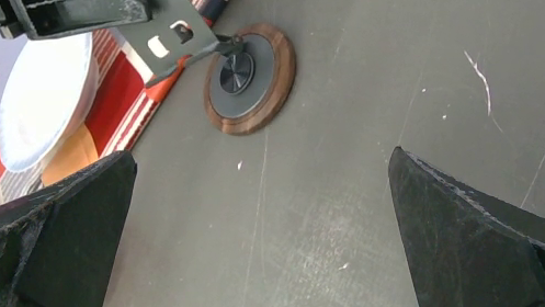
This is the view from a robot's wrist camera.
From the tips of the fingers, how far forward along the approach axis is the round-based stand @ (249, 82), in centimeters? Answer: approx. 14.9 cm
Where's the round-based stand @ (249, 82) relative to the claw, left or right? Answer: left
